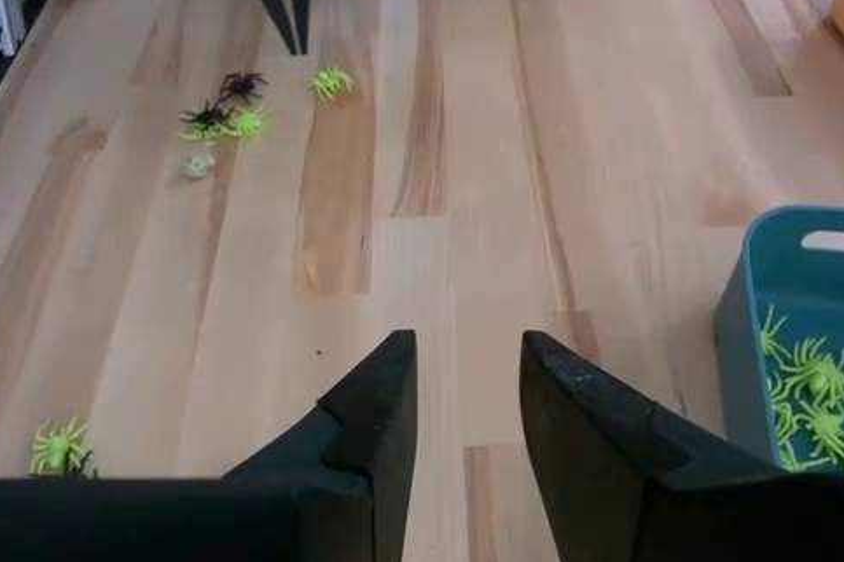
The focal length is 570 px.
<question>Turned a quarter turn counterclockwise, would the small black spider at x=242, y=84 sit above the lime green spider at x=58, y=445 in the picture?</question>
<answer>yes</answer>
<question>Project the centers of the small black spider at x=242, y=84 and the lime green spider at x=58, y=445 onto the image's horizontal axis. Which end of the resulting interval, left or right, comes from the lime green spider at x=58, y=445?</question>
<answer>left</answer>
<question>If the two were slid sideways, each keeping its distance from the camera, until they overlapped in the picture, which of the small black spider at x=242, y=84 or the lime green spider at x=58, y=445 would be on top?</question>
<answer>the lime green spider</answer>
